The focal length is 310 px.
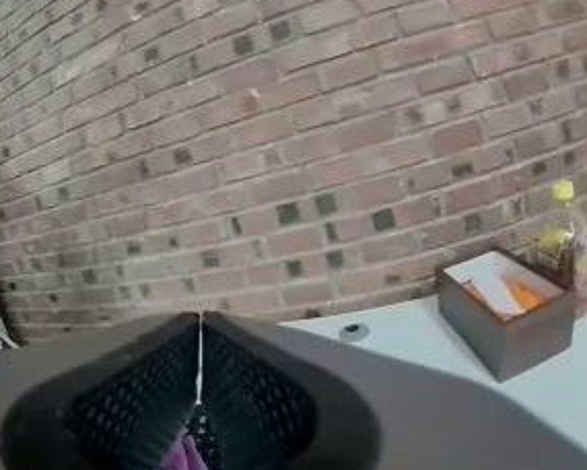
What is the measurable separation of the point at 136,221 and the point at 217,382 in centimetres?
65.6

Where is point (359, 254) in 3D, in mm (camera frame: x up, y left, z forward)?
(-41, -135, 663)

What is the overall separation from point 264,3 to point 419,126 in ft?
1.27

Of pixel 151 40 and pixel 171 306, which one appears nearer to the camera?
pixel 151 40

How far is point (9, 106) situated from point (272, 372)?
0.99 meters

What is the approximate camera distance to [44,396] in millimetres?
51

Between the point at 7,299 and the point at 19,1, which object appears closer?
the point at 19,1

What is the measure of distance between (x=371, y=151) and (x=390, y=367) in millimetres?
559

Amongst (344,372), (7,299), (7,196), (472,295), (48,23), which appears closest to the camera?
(344,372)

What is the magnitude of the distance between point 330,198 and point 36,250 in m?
0.82

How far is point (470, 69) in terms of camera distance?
21.18 inches

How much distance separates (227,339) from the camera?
9.7 cm

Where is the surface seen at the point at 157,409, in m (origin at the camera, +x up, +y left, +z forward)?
(-0.056, 0.039, 0.088)

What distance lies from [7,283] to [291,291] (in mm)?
922

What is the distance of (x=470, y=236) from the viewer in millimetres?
642

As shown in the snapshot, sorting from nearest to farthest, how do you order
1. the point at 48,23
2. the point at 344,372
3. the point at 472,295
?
the point at 344,372, the point at 472,295, the point at 48,23

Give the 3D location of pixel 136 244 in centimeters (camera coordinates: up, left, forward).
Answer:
(-3.4, 36.6, 68.4)

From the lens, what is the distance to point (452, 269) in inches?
21.87

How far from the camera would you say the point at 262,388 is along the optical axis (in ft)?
0.28

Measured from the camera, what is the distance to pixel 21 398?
0.05m

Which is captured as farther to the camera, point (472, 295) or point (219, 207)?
point (219, 207)

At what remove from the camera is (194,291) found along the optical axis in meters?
0.71

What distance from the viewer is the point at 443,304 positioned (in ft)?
1.85
